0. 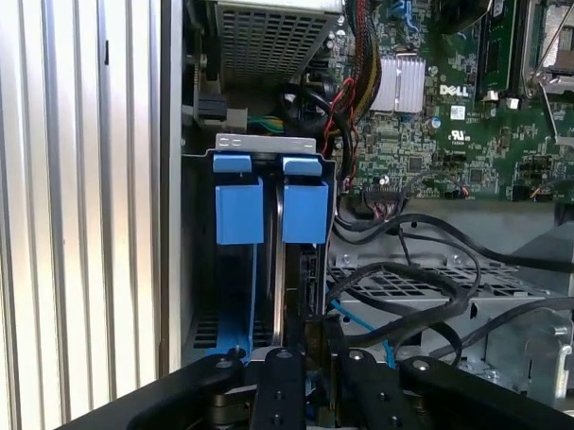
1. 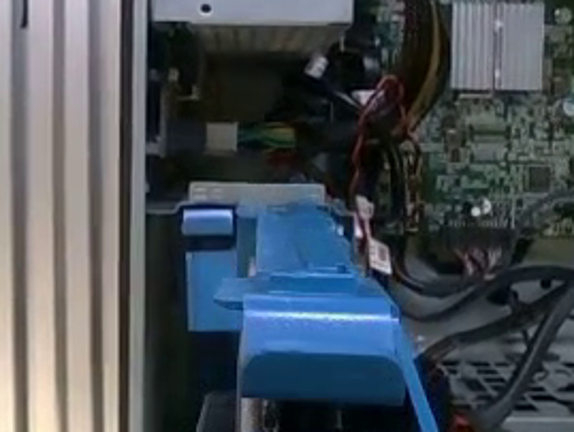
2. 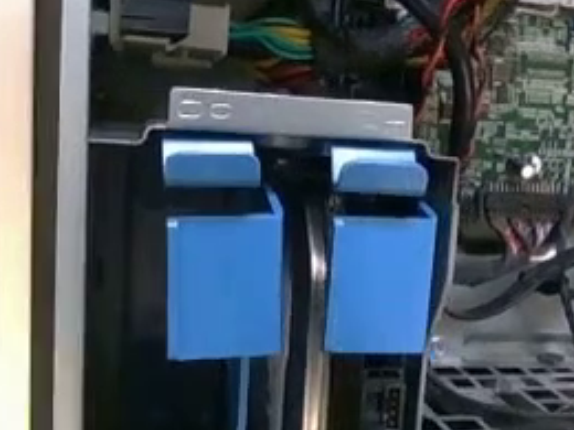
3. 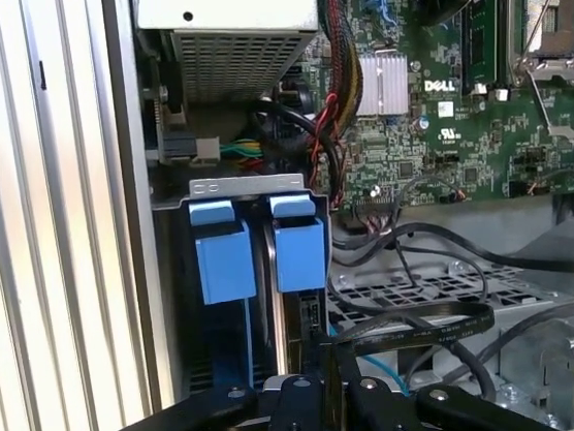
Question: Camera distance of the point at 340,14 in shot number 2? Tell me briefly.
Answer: It's roughly 11 in from the lens.

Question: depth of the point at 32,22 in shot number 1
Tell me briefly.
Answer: 16 in, roughly.

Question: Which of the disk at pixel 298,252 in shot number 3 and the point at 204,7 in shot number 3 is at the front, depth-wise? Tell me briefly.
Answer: The point at 204,7 in shot number 3, I think.

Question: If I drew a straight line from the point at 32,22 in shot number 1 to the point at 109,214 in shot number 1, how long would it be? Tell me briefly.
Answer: Approximately 4 in.

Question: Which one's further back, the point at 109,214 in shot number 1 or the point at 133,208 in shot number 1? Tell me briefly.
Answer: The point at 109,214 in shot number 1 lies farther out.

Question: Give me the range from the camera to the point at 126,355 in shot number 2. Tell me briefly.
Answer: I'd estimate 12 in.

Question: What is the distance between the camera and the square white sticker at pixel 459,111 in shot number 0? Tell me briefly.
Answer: Approximately 13 in.

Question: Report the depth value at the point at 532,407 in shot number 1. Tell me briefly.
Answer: 14 in.

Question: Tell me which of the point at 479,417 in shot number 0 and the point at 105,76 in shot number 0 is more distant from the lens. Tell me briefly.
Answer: I'd go with the point at 105,76 in shot number 0.

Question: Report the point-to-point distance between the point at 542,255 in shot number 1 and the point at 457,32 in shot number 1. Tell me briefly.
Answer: Somewhere around 5 in.

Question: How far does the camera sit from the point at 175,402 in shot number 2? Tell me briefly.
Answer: Roughly 12 in.

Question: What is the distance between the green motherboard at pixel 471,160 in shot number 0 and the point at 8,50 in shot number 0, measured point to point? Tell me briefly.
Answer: Best guess: 15 in.

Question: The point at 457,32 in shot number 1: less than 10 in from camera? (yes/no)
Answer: No

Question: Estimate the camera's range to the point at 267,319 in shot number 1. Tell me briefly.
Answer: 4 in, roughly.

